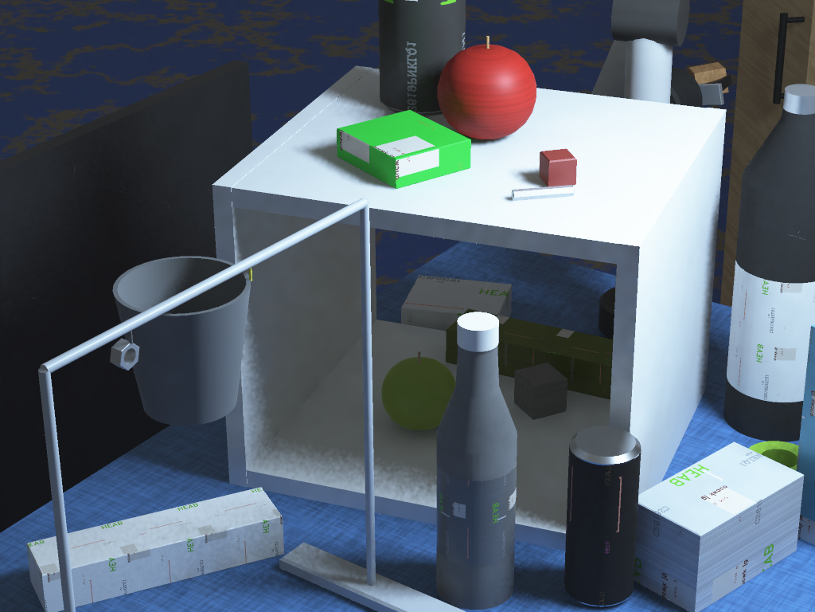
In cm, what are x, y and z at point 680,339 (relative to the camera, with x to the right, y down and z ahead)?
(23.0, 2.8, 156.0)

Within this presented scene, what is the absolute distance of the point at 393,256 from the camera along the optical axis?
369.0 centimetres

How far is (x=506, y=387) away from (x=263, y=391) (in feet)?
0.794

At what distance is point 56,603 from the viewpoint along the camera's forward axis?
1.411m

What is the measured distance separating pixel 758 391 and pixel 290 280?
1.373 ft

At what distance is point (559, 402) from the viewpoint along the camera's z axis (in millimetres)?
1643

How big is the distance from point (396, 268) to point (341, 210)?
2.373 meters

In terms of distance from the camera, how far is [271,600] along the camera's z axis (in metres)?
1.427

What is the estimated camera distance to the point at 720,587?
1.419 m

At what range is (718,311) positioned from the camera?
1865mm

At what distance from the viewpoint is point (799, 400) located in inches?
63.67

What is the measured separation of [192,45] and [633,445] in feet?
12.014

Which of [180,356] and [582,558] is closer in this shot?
[180,356]

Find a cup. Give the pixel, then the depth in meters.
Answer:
[186, 345], 1.171 meters

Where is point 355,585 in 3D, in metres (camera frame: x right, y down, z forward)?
(-0.040, 0.214, 1.423)

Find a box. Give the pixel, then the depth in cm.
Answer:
[716,526], 138.5 cm

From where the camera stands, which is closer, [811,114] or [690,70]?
[811,114]

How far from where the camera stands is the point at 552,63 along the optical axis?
15.505 ft

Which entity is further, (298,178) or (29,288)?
(29,288)
